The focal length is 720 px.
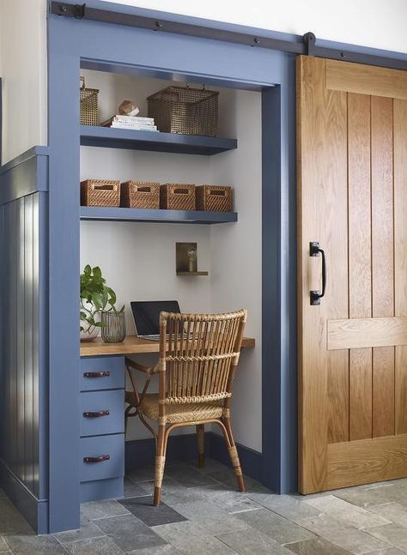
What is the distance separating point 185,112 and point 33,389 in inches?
71.8

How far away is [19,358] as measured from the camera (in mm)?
3490

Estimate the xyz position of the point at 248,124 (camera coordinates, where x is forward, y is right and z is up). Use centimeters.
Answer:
(403, 25, 85)

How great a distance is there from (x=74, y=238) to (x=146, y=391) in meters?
1.16

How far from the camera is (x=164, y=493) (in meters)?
3.66

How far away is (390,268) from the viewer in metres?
3.88

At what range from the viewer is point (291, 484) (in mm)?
3662

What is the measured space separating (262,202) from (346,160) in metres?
0.48

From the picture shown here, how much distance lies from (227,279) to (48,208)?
1405 mm

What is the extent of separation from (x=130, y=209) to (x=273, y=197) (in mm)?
762

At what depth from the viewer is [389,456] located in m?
3.88

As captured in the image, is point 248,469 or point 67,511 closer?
point 67,511

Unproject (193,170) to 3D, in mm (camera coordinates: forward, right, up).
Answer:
(4402, -60, 654)

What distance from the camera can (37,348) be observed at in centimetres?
315

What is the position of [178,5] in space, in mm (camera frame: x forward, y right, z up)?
(3400, -119, 1280)

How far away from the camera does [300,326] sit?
3.63 meters

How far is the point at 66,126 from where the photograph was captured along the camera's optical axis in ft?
10.3

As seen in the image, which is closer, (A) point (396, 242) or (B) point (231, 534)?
(B) point (231, 534)

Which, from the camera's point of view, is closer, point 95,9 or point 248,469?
point 95,9

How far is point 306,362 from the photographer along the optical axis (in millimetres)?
3631

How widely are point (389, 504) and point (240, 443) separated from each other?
91 cm
